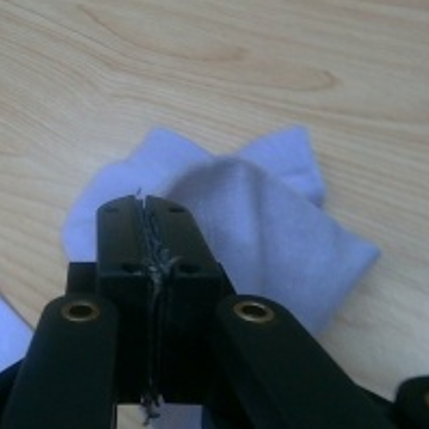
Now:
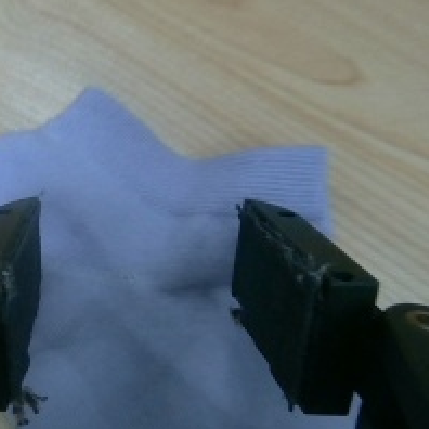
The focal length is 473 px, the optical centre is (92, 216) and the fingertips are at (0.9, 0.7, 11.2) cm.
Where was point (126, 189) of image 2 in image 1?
[186, 179]
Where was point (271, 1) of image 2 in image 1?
[262, 49]
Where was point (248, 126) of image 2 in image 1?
[260, 130]
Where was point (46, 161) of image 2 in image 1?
[133, 174]
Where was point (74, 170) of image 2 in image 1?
[150, 180]
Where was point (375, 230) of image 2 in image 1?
[367, 175]
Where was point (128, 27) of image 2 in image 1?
[169, 89]
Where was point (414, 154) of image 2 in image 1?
[386, 120]
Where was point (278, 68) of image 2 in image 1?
[275, 89]
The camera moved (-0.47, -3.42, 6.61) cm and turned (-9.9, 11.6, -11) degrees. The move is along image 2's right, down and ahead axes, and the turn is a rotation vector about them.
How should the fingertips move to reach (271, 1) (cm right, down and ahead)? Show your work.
Match in image 1: (262, 49)
Lens distortion: small
Corrected for the turn = (262, 49) rotated by (9.9, -11.6, 11) degrees = (205, -8)
Shift in x = 205 - 271 = -66 px
Pixels from centre = 205 - 92 = 113 px
Depth = (focal length · move right - pixels from centre · move ahead) / shift = (473 · (-0.47) - 113 · 6.61) / (-66) = (-222.31 - 746.93) / (-66) = -969.24 / (-66) = 14.7 cm
Right of the camera = (x - centre x) · depth / focal length = (271 - 92) · 14.7 / 473 = 5.6 cm
Down from the camera = (y - centre y) · depth / focal length = (1 - 216) · 14.7 / 473 = -6.7 cm
Offset = (right, down, depth) - fingertips = (5.6, -6.7, 14.7) - (0.9, 0.7, 11.2) = (4.7, -7.4, 3.5) cm
Would closing now pinch that exact spot? no
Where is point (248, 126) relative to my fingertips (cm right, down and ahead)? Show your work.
Match in image 1: (260, 130)
Lens distortion: small
Corrected for the turn = (260, 130) rotated by (9.9, -11.6, 11) degrees = (184, 74)
Shift in x = 184 - 248 = -64 px
Pixels from centre = 184 - 92 = 92 px
Depth = (focal length · move right - pixels from centre · move ahead) / shift = (473 · (-0.47) - 92 · 6.61) / (-64) = (-222.31 - 608.12) / (-64) = -830.43 / (-64) = 13.0 cm
Right of the camera = (x - centre x) · depth / focal length = (248 - 92) · 13.0 / 473 = 4.3 cm
Down from the camera = (y - centre y) · depth / focal length = (126 - 216) · 13.0 / 473 = -2.5 cm
Offset = (right, down, depth) - fingertips = (4.3, -2.5, 13.0) - (0.9, 0.7, 11.2) = (3.4, -3.2, 1.8) cm
Would closing now pinch that exact spot? no
